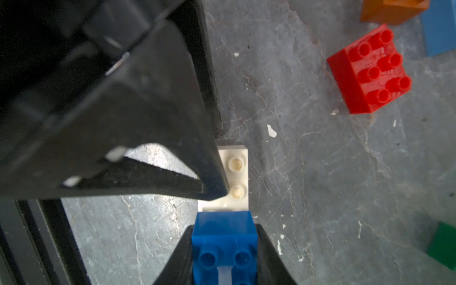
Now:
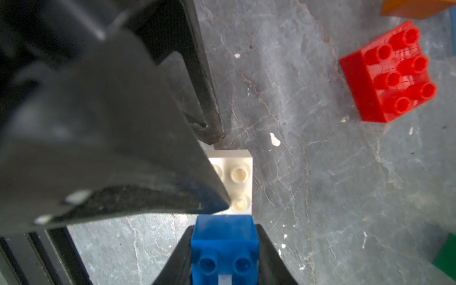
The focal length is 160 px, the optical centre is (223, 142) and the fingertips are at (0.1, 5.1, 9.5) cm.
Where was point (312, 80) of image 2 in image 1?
[304, 76]
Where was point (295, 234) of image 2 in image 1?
[293, 224]
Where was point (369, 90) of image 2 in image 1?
[354, 83]
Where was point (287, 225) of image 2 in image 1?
[285, 215]
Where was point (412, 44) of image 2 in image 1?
[388, 42]
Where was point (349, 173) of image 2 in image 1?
[341, 163]
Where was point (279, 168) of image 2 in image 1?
[276, 158]
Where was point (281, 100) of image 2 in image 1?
[276, 94]
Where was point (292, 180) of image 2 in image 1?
[288, 170]
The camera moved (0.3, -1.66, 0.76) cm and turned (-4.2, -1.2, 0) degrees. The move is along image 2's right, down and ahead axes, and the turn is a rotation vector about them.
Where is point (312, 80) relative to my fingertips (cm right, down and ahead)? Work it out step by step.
Same point in image 1: (304, 76)
Lens distortion: small, but non-square pixels can throw off triangulation
Depth ≈ 11.7 cm
Right of the camera ≈ 6.5 cm
Down from the camera ≈ -4.2 cm
From the fingertips = (right, down, depth) - fingertips = (6.5, -4.2, 11.7) - (0.1, 5.1, 9.5) = (6.4, -9.3, 2.2) cm
Would the fingertips close on that exact spot? no
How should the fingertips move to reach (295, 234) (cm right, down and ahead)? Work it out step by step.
Same point in image 1: (293, 224)
Lens distortion: small
Corrected for the turn = (293, 224) rotated by (4.2, 1.2, 0) degrees = (295, 210)
Shift in y = 210 - 234 = -24 px
Pixels from centre = 210 - 142 = 68 px
Depth = (focal length * move down - pixels from centre * move ahead) / shift = (160 * (-1.66) - 68 * 0.76) / (-24) = (-265.6 - 51.68) / (-24) = -317.28 / (-24) = 13.2 cm
Right of the camera ≈ 5.9 cm
Down from the camera ≈ 7.1 cm
From the fingertips = (right, down, depth) - fingertips = (5.9, 7.1, 13.2) - (0.1, 5.1, 9.5) = (5.8, 2.0, 3.7) cm
Would the fingertips close on that exact spot? no
